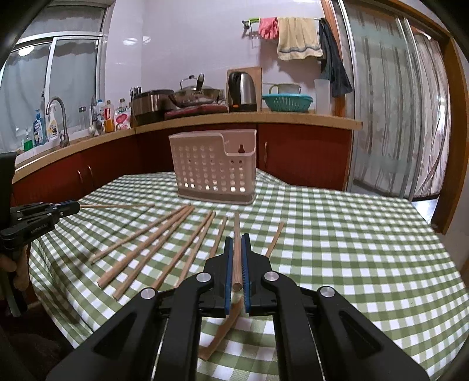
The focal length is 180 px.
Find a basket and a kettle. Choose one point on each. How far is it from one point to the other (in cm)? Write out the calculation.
Basket: pixel (214, 163), depth ≈ 34.5 cm
Kettle: pixel (241, 99), depth ≈ 77.2 cm
Offset across the image ≈ 40.9 cm
Depth offset = 77.2 − 34.5 = 42.7 cm
Distance = √(offset across the image² + depth offset²) = √(40.9² + 42.7²) = 59.1 cm
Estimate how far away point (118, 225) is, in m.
0.307
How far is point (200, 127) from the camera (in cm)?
74.0
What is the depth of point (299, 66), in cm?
89.4
